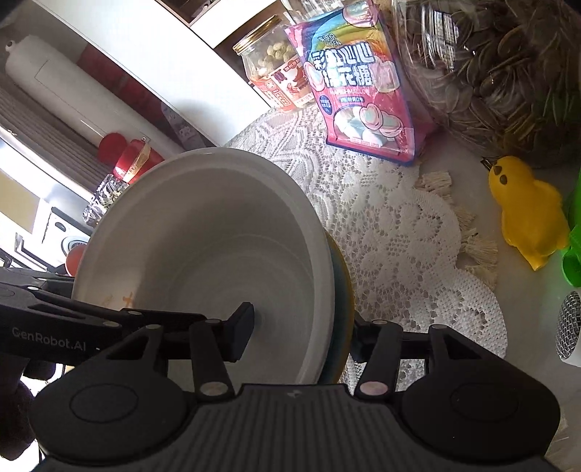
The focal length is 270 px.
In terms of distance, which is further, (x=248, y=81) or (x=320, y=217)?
(x=248, y=81)

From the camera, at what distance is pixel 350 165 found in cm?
24.9

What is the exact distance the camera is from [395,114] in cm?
18.4

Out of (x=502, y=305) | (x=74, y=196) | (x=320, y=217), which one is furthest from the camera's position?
(x=74, y=196)

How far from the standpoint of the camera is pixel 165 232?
145mm

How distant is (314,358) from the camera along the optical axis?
0.07 metres

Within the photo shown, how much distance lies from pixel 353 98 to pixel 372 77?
35 millimetres

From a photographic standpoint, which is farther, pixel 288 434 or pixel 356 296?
pixel 356 296

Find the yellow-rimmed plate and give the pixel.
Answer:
(345,290)

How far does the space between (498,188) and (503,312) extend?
7.1 centimetres

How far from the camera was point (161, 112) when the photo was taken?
159.0cm

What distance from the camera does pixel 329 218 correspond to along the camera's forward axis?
234 millimetres

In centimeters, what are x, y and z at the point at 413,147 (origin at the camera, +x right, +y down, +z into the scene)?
(9.5, -7.8, 19.3)

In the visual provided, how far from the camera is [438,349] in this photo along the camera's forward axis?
6.8 cm

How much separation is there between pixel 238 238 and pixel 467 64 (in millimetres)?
161

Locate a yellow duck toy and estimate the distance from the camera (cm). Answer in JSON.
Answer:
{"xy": [526, 214], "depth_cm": 10.5}

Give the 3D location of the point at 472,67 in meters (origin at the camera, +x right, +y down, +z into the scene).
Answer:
(0.092, -0.091, 0.094)

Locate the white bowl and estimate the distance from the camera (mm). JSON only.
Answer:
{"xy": [203, 239], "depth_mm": 155}

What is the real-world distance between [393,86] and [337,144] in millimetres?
109

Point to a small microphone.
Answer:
(570,326)

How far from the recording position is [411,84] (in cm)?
15.6
